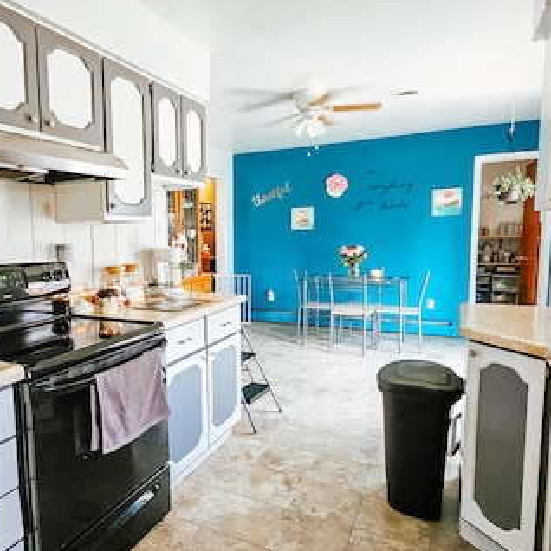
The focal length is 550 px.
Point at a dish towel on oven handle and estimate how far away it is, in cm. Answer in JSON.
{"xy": [129, 401], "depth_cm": 192.7}
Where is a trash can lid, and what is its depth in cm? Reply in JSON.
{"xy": [420, 378], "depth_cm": 216.4}
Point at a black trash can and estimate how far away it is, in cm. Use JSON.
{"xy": [416, 432], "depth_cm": 215.0}
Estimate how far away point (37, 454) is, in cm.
163.6
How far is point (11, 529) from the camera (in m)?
1.60
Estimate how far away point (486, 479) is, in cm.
192.4
